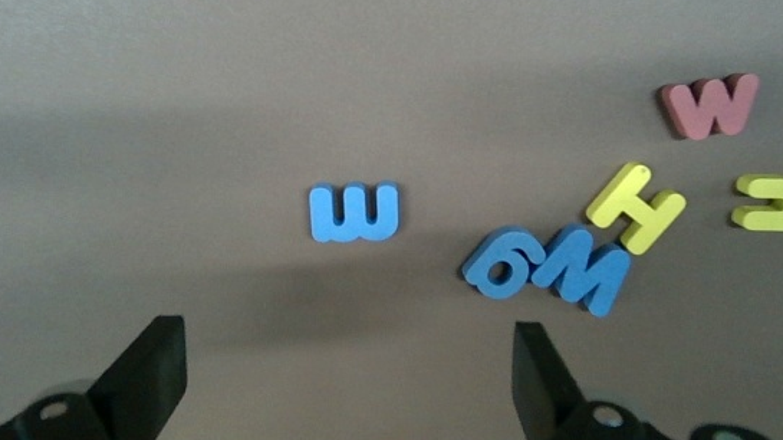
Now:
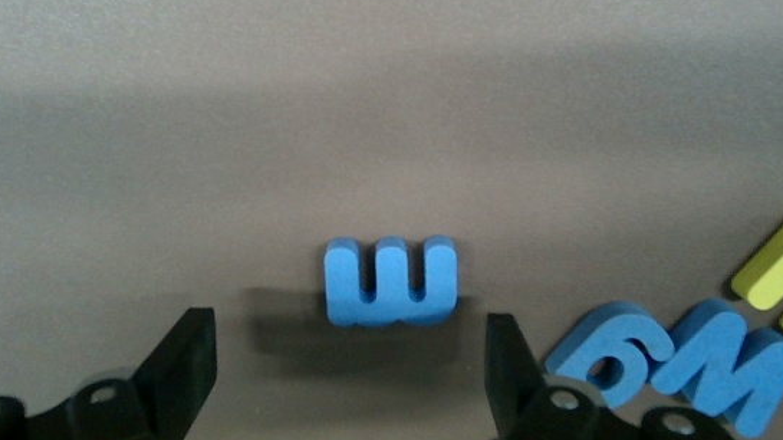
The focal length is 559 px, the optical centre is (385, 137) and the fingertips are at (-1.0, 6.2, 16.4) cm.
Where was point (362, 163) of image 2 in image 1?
[334, 132]
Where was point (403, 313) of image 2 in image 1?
[362, 232]
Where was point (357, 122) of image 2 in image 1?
[330, 105]
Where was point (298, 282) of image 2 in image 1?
[290, 212]
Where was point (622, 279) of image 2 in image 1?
[511, 209]
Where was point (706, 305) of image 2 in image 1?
[568, 227]
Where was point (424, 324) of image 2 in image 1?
[377, 239]
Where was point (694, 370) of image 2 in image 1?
[560, 270]
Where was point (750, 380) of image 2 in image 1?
[597, 276]
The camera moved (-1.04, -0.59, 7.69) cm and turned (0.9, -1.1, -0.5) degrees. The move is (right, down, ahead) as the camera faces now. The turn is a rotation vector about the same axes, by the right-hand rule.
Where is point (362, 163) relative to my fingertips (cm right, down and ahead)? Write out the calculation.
Match in image 1: (334, 132)
Lens distortion: small
Without the rotation = (334, 132) rotated by (-0.9, 1.1, 0.5) degrees = (345, 140)
Parallax in y = 140 - 163 = -23 px
Pixels from centre = 140 - 137 = 3 px
Depth = (focal length × move down - pixels from centre × move ahead) / parallax = (559 × (-0.59) - 3 × 7.69) / (-23) = (-329.81 - 23.07) / (-23) = -352.88 / (-23) = 15.3 cm
Right of the camera = (x - centre x) × depth / focal length = (362 - 385) × 15.3 / 559 = -0.6 cm
Down from the camera = (y - centre y) × depth / focal length = (163 - 137) × 15.3 / 559 = 0.7 cm
Offset = (right, down, depth) - fingertips = (-0.6, 0.7, 15.3) - (-1.0, 6.2, 16.4) = (0.4, -5.5, -1.1) cm
Between the fingers? no
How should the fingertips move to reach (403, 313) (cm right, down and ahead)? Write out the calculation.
Match in image 1: (362, 232)
Lens distortion: small
Without the rotation = (362, 232) rotated by (-0.9, 1.1, 0.5) degrees = (372, 241)
Parallax in y = 241 - 313 = -72 px
Pixels from centre = 241 - 137 = 104 px
Depth = (focal length × move down - pixels from centre × move ahead) / parallax = (559 × (-0.59) - 104 × 7.69) / (-72) = (-329.81 - 799.76) / (-72) = -1129.57 / (-72) = 15.7 cm
Right of the camera = (x - centre x) × depth / focal length = (403 - 385) × 15.7 / 559 = 0.5 cm
Down from the camera = (y - centre y) × depth / focal length = (313 - 137) × 15.7 / 559 = 4.9 cm
Offset = (right, down, depth) - fingertips = (0.5, 4.9, 15.7) - (-1.0, 6.2, 16.4) = (1.5, -1.3, -0.7) cm
Between the fingers? maybe
